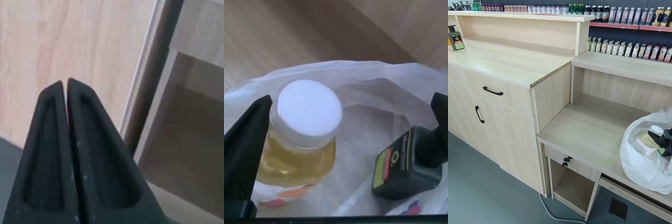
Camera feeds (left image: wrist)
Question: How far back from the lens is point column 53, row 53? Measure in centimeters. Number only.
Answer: 77.6

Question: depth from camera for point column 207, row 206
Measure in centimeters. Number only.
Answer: 101.4

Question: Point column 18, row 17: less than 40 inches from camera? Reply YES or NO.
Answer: YES

